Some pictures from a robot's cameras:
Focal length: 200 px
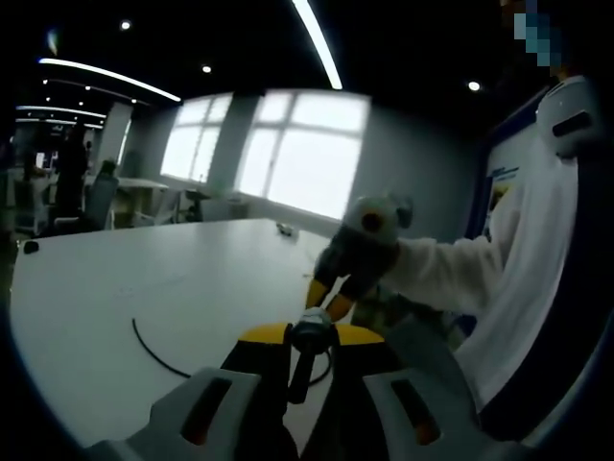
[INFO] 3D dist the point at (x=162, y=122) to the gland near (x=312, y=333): 5.2 m
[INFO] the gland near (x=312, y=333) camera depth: 0.1 m
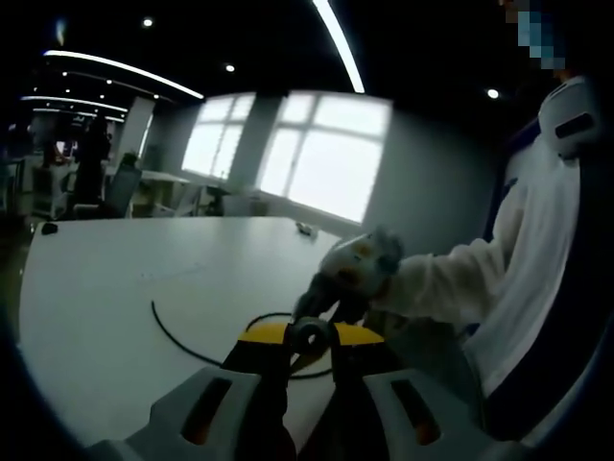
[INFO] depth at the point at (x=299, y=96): 2.6 m
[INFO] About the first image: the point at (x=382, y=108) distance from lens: 2.1 m
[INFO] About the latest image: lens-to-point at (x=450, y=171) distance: 1.9 m
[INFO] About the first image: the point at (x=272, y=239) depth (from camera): 1.5 m
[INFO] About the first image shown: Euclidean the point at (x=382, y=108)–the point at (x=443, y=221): 1.6 m
